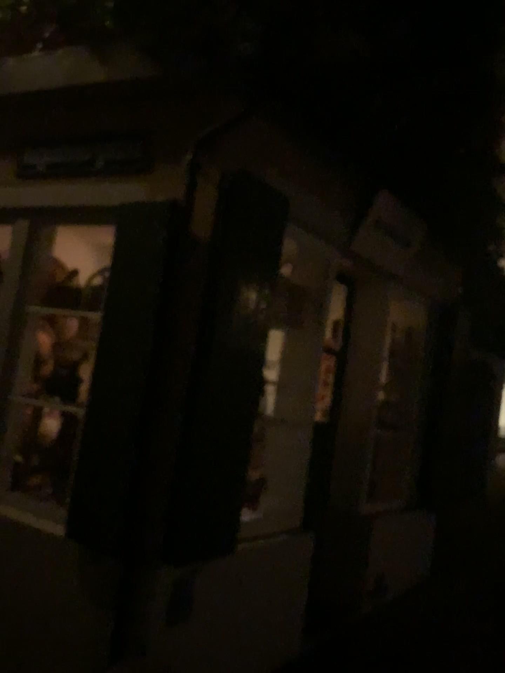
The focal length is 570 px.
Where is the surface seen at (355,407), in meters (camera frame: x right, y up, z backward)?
(0.74, -0.56, -4.09)

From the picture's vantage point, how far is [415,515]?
445cm

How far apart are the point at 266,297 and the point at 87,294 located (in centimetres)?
98

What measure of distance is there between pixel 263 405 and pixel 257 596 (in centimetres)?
105

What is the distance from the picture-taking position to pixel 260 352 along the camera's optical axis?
2.68 metres

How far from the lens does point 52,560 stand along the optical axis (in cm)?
261

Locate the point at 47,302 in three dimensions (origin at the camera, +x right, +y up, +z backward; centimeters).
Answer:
(-108, 14, -302)

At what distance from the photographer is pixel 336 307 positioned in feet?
12.7

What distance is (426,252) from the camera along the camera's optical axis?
431 centimetres

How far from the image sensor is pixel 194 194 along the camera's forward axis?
2.50 meters

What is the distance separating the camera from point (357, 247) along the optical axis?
3.61m

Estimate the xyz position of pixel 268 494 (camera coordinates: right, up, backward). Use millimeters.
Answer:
(100, -992, -3438)

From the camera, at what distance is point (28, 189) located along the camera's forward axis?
3074mm

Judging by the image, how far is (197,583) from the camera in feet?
8.33
